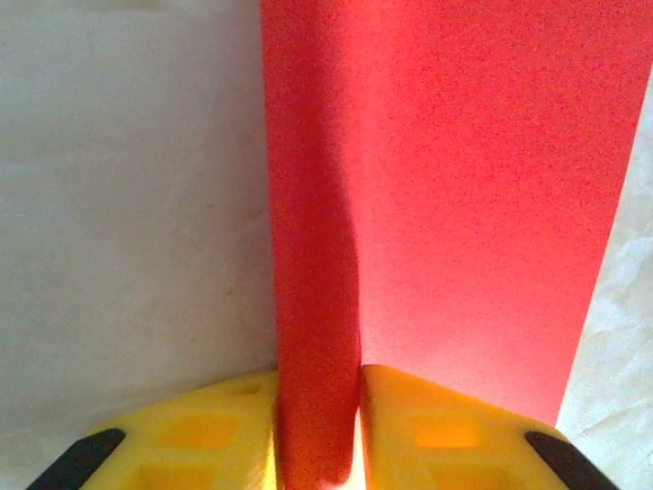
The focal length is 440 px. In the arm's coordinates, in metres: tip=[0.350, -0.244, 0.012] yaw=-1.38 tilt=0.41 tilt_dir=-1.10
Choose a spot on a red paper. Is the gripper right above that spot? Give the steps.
Red paper: at (455, 92)
Spot straight below the gripper: (322, 385)
Offset right in the image ≈ 0.025 m
Offset up in the image ≈ 0.059 m
Image right, in the arm's axes = (cos(yaw), sin(yaw)) = (cos(-1.38), sin(-1.38)) = (0.190, -0.982)
Image up, in the arm's axes = (-sin(yaw), cos(yaw)) = (0.982, 0.190)
Move = offset right × image right + offset up × image up = 0.025 × (0.190, -0.982) + 0.059 × (0.982, 0.190) = (0.063, -0.013) m
New position = tip + move = (0.350, -0.244) + (0.063, -0.013) = (0.413, -0.257) m
Distance to move = √(0.063² + (-0.013)²) = 0.064 m
Lined up (within 0.02 m)? 0.064 ≥ 0.02, so no
